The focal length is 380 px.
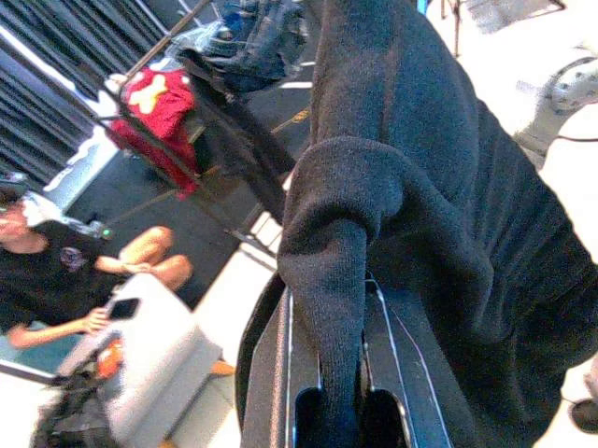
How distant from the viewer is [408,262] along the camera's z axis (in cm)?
10.2

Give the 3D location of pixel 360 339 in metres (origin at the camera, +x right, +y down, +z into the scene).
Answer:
(0.010, 0.020, 0.067)

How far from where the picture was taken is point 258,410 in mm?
63

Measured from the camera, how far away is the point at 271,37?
1102 mm

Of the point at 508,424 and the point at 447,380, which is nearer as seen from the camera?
the point at 447,380

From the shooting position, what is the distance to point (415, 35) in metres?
0.107

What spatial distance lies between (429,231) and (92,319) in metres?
1.438

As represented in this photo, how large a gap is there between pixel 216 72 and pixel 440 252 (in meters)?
1.162

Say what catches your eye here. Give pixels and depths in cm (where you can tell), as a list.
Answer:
- cloth [342,271]: 7.1 cm
- red garment [153,116]

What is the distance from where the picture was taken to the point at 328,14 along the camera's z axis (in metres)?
0.107

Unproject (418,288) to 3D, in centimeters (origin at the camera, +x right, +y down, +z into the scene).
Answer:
(3.3, 1.9, 10.6)

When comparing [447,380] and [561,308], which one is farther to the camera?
[561,308]

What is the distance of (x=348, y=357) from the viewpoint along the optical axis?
0.212ft

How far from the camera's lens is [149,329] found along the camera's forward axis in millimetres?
1162

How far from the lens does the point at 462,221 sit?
4.10 inches

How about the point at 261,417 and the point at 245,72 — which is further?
the point at 245,72

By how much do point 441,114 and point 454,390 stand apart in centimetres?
7.4

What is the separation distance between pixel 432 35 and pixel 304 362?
99 mm
